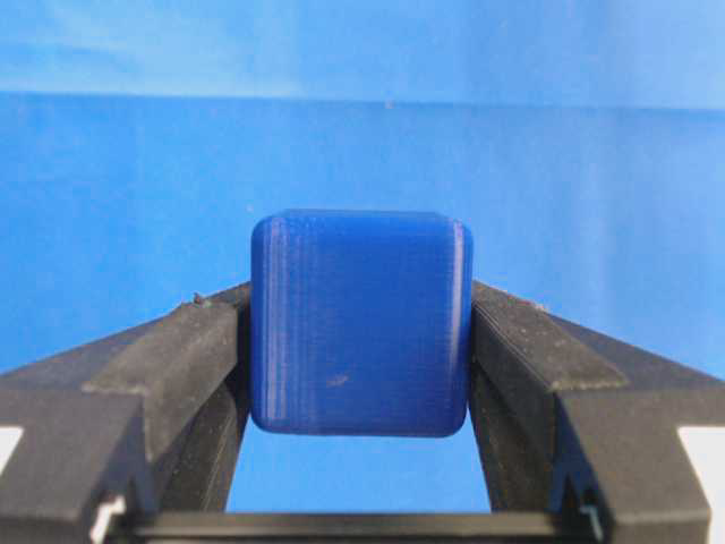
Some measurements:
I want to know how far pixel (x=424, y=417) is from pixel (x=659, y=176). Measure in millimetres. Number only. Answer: 220
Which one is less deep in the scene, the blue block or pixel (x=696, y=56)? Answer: blue block
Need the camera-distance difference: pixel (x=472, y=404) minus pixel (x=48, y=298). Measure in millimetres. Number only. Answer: -162
